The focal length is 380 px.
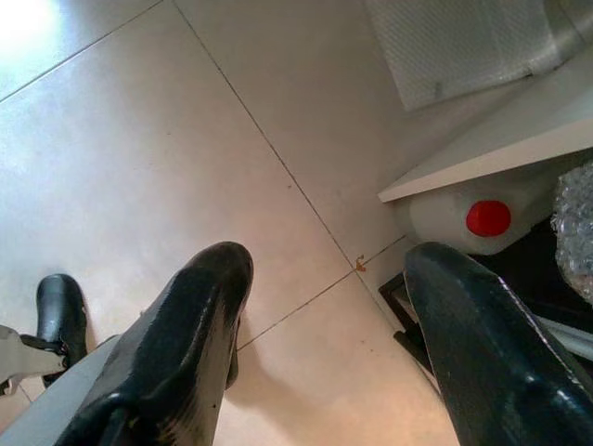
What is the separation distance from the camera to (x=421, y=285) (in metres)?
0.093

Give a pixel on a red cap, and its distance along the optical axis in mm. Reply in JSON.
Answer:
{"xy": [488, 217], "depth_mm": 476}

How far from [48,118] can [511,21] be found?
84.5 centimetres

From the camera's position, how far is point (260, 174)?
26.20 inches

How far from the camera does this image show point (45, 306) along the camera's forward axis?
2.018 feet

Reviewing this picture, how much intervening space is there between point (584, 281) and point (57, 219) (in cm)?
73.4

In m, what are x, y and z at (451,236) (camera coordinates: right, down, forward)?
(0.219, 0.019, 0.525)

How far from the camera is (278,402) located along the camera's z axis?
680 millimetres

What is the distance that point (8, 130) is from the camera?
633 millimetres

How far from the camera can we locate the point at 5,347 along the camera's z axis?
0.459 m

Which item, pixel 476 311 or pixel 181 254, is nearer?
pixel 476 311

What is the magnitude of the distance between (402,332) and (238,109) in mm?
500

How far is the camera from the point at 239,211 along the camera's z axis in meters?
0.665

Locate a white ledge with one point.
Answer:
[502, 149]

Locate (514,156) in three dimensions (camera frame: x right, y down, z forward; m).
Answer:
(0.196, -0.060, 0.331)

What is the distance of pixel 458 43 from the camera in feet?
2.197

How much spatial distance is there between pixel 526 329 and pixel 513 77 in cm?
76.4

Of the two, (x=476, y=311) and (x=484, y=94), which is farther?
(x=484, y=94)
